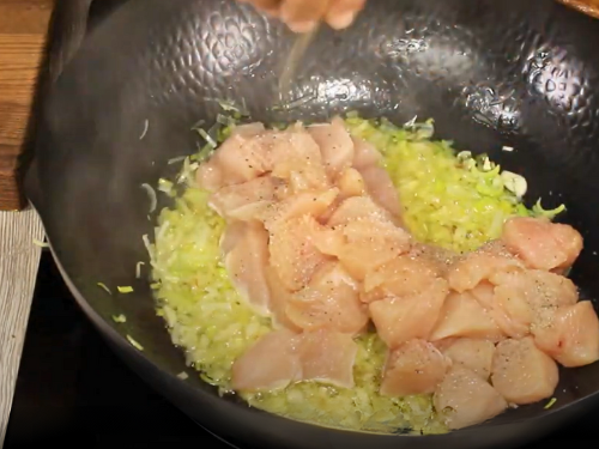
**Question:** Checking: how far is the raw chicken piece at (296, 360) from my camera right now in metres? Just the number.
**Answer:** 0.571

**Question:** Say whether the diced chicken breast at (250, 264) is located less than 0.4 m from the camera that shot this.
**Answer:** no

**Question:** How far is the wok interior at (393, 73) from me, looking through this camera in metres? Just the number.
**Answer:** 0.684

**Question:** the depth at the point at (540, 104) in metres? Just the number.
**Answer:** 0.668

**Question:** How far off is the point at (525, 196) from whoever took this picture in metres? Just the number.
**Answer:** 0.662

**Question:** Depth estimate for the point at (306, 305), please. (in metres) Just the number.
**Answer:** 0.586

